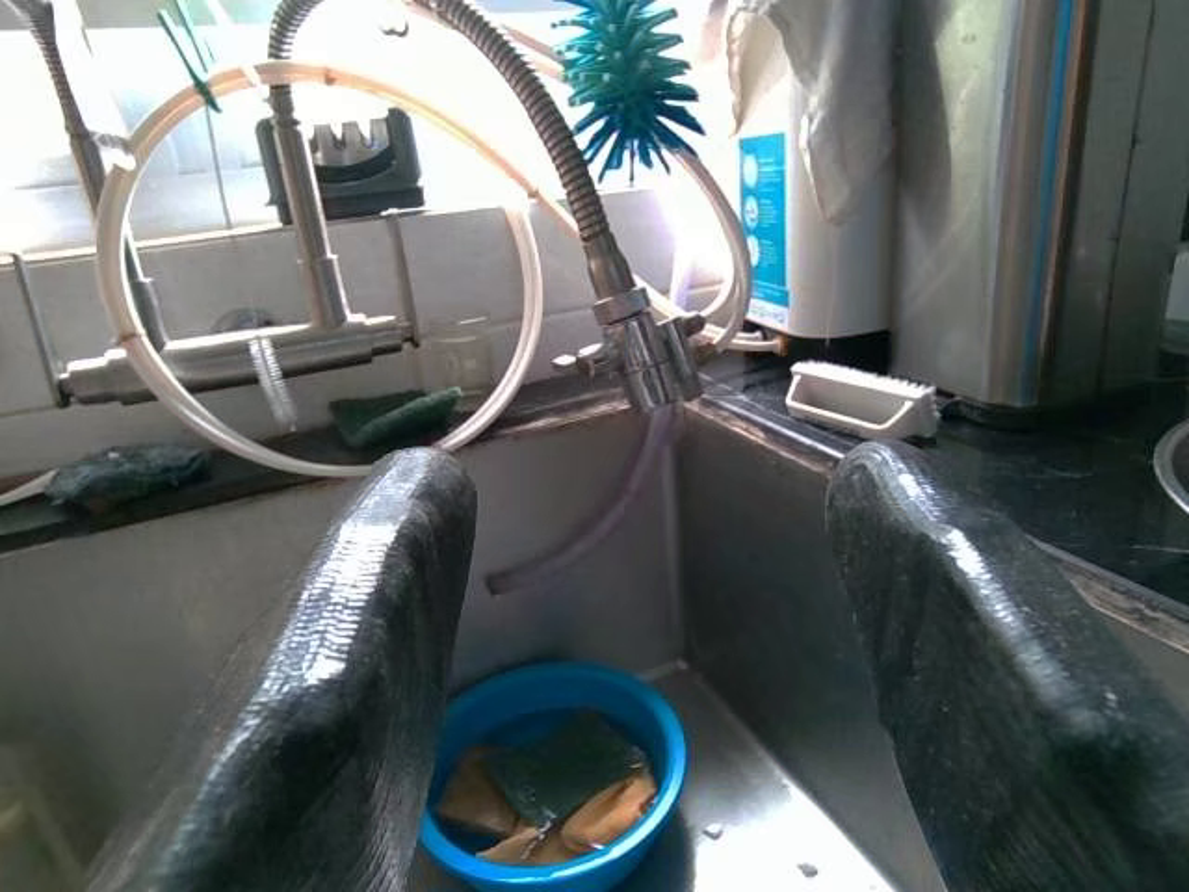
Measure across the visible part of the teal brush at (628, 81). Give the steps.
Real size ≈ 5.0 cm
Edges: (573, 93), (688, 70)
Apparent size = √((688 - 573)² + (93 - 70)²) = 117 px
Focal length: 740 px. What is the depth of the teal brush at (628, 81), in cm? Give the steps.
Depth = focal length · real size / apparent size = 740 · 5.0 / 117 = 31.6 cm
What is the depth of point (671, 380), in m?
0.313
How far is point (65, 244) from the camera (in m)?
0.384
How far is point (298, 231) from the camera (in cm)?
39.7
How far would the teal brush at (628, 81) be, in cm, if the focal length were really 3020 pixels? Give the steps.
Depth = focal length · real size / apparent size = 3020 · 5.0 / 117 = 129.1 cm
